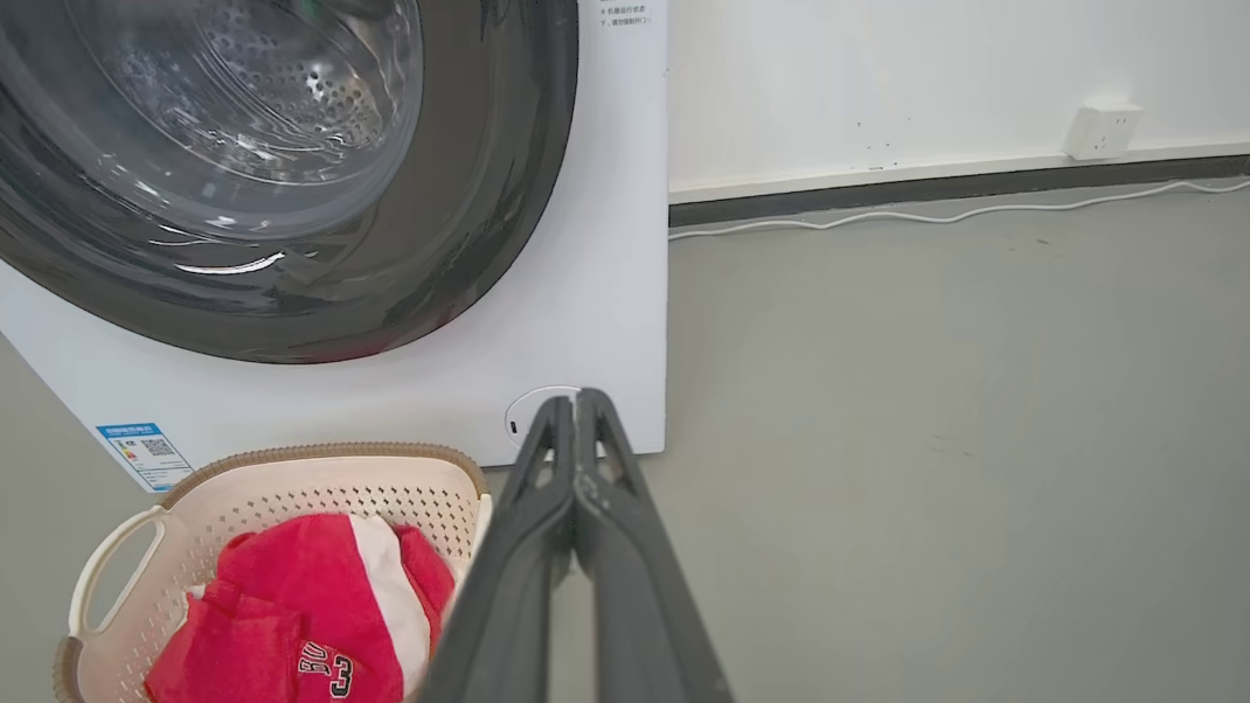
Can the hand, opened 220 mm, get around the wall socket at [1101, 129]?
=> Yep.
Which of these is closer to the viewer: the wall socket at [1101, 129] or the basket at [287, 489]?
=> In this photo, of the wall socket at [1101, 129] and the basket at [287, 489], the one closer to the camera is the basket.
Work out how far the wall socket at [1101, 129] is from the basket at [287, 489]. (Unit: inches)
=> Going straight from the wall socket at [1101, 129] to the basket at [287, 489] covers 44.5 in.
